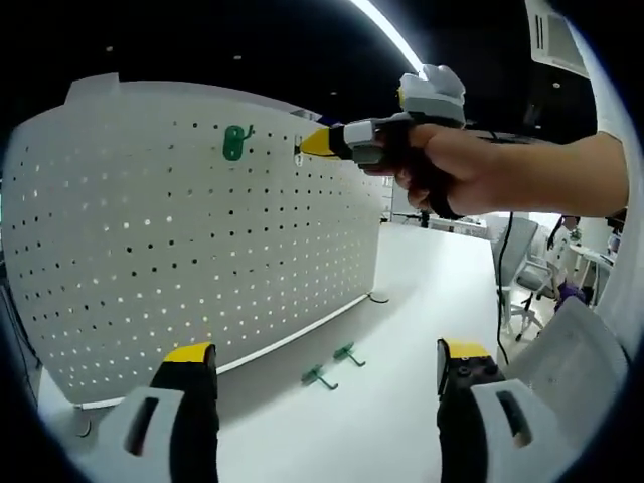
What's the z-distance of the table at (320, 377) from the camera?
10.6 inches
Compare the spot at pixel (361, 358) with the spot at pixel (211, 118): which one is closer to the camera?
the spot at pixel (211, 118)
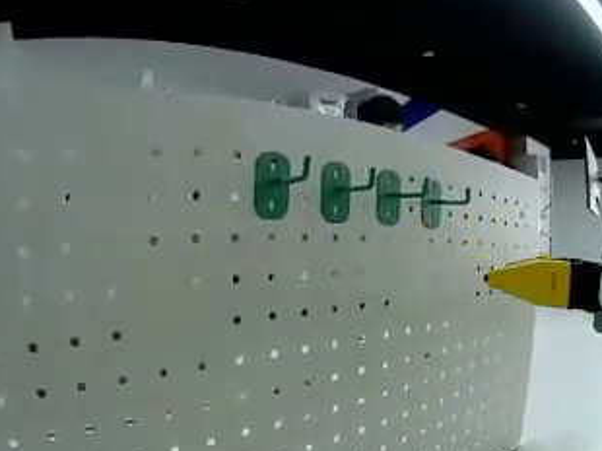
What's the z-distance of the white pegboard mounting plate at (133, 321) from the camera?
8.7 inches
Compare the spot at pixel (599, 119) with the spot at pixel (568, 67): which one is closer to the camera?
the spot at pixel (568, 67)
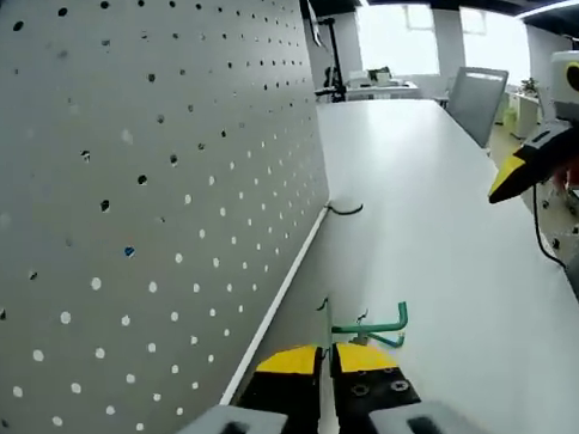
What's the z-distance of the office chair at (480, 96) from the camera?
29.5 inches
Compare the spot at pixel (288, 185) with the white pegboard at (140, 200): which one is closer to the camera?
the white pegboard at (140, 200)
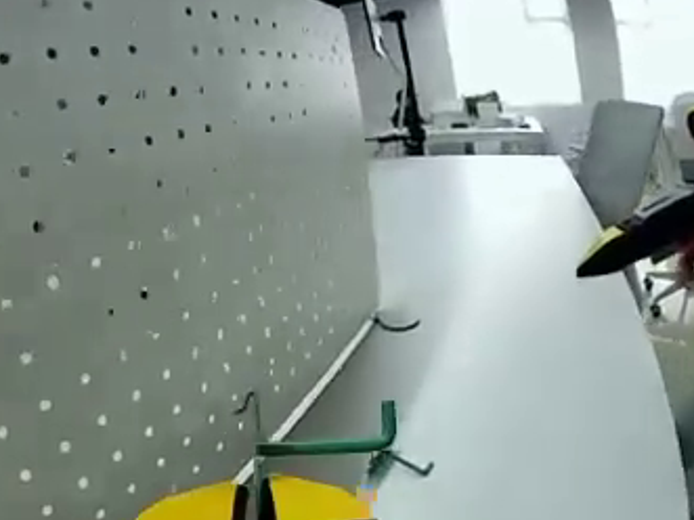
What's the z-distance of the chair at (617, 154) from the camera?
41.4 inches
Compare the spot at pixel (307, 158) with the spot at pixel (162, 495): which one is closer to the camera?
the spot at pixel (162, 495)
